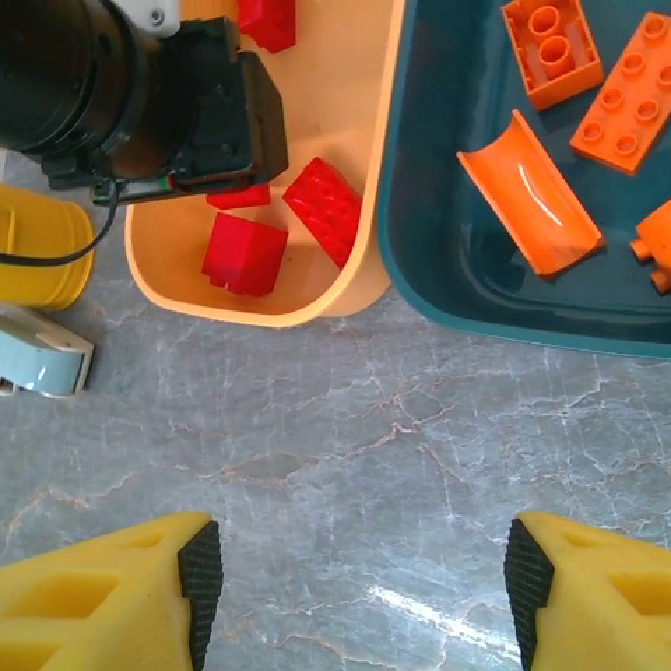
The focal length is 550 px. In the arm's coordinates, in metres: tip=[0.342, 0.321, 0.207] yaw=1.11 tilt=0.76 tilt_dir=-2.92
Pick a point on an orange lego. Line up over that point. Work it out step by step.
Orange lego: at (667, 52)
Spot straight below the gripper: (570, 444)
Offset right in the image ≈ 0.050 m
Offset up in the image ≈ 0.169 m
Image right, in the arm's axes = (cos(yaw), sin(yaw)) = (cos(1.11), sin(1.11)) = (0.445, 0.896)
Image up, in the arm's axes = (-sin(yaw), cos(yaw)) = (-0.896, 0.445)
Move = offset right × image right + offset up × image up = 0.050 × (0.445, 0.896) + 0.169 × (-0.896, 0.445) = (-0.129, 0.120) m
Goal = tip + move = (0.342, 0.321) + (-0.129, 0.120) = (0.213, 0.441) m
Distance to move = √((-0.129)² + 0.120²) = 0.176 m
Lined up before moving (within 0.02 m)? 0.176 ≥ 0.02, so no
